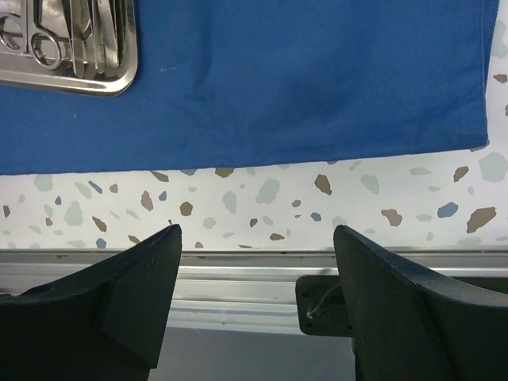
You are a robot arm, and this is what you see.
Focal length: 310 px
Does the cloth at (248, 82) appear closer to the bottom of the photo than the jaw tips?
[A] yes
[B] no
B
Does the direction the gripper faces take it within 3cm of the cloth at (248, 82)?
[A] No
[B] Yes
B
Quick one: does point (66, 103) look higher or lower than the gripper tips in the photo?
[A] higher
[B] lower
A
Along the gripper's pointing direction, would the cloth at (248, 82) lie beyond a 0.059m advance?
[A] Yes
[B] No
A
